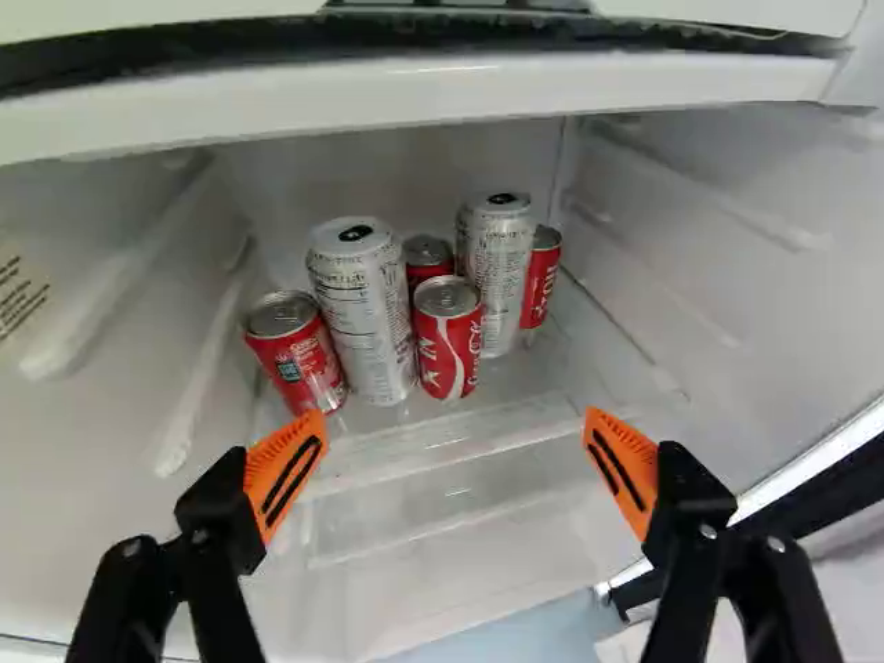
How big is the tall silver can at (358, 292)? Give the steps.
Physical size ~ 15.6 cm
Opposite edges: (349, 217), (373, 404)
Size in pixels = sqrt((373 - 349)**2 + (404 - 217)**2) = 189 px
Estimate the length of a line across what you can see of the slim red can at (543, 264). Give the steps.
Physical size ~ 11.0 cm
Opposite edges: (531, 328), (550, 228)
Size in pixels = sqrt((550 - 531)**2 + (328 - 228)**2) = 102 px
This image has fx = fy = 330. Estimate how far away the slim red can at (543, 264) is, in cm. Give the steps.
Depth = focal length * physical size / size in pixels = 330 * 11.0 / 102 = 35.6 cm
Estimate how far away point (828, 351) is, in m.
0.199
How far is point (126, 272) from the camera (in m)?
0.175
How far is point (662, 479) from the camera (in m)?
0.116
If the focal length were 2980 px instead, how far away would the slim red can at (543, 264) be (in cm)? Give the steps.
Depth = focal length * physical size / size in pixels = 2980 * 11.0 / 102 = 321.4 cm
